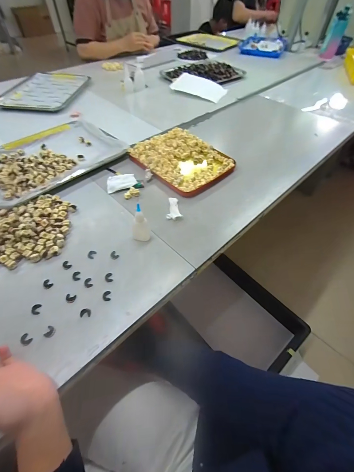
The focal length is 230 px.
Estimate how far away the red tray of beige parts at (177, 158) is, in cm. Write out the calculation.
Edges: (128, 151), (235, 167)
Physical size ≈ 29.0 cm
Apparent size = √((235 - 128)² + (167 - 151)²) = 108 px
Distance = focal length · physical size / apparent size = 230 · 29.0 / 108 = 61.8 cm
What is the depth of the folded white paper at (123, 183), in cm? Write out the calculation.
Edges: (106, 188), (136, 179)
Physical size ≈ 7.8 cm
Apparent size = √((136 - 106)² + (188 - 179)²) = 31 px
Distance = focal length · physical size / apparent size = 230 · 7.8 / 31 = 57.9 cm
